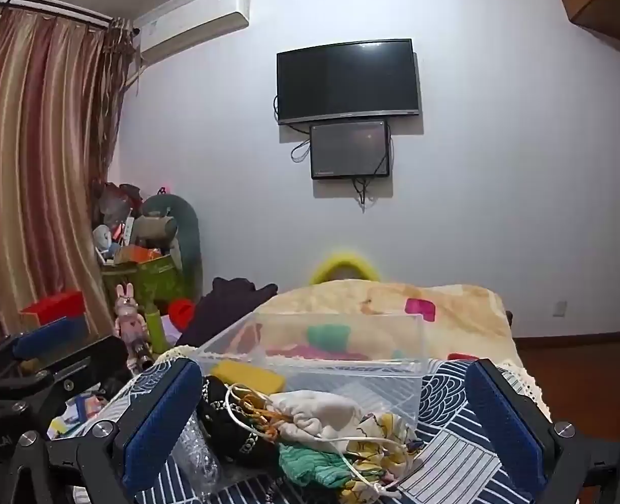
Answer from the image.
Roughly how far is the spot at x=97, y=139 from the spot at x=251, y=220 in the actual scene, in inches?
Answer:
approx. 50.8 inches
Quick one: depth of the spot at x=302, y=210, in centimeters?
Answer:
approx. 168.2 centimeters
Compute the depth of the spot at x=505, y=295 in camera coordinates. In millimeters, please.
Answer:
approx. 1453 millimeters
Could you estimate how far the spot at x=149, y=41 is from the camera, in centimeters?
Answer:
approx. 160.7 centimeters
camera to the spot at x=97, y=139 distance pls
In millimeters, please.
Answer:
approx. 1684 millimeters
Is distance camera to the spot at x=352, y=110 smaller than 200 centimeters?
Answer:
yes
